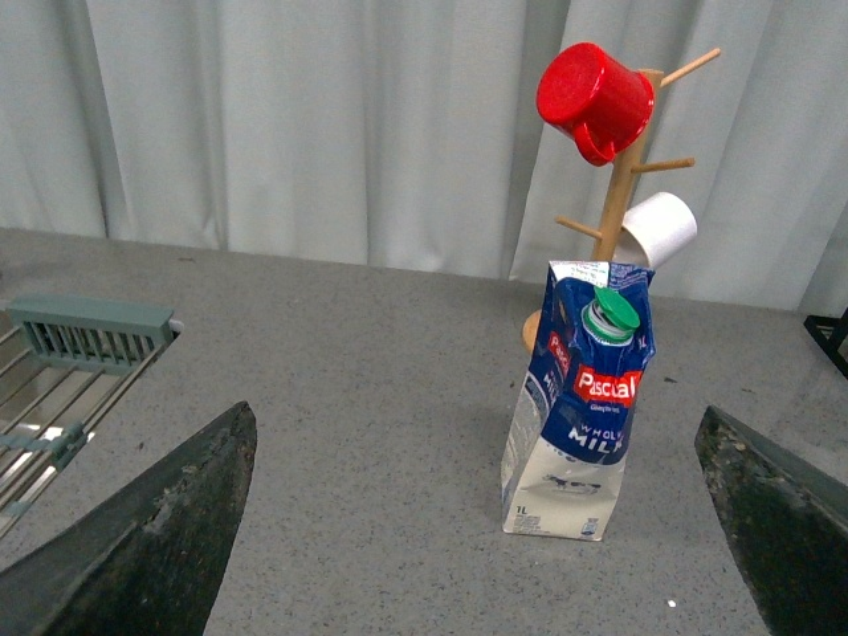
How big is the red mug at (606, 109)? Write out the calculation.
Actual size ≈ 9.1 cm
Edges: (555, 60), (636, 138)
Size in pixels = sqrt((636 - 555)^2 + (138 - 60)^2) = 112 px
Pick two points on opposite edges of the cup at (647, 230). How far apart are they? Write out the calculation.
Actual size ≈ 6.2 cm
Edges: (630, 209), (669, 257)
Size in pixels = sqrt((669 - 630)^2 + (257 - 209)^2) = 62 px
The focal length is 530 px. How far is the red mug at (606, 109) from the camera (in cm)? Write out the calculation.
Distance = focal length * actual size / size in pixels = 530 * 9.1 / 112 = 43.1 cm
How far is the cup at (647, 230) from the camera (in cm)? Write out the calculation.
Distance = focal length * actual size / size in pixels = 530 * 6.2 / 62 = 53.0 cm
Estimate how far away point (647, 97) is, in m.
0.424
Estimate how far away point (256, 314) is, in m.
0.622
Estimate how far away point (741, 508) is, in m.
0.087
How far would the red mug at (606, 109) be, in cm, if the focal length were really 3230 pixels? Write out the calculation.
Distance = focal length * actual size / size in pixels = 3230 * 9.1 / 112 = 262.4 cm
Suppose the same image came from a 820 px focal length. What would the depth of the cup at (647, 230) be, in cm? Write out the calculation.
Distance = focal length * actual size / size in pixels = 820 * 6.2 / 62 = 82.0 cm
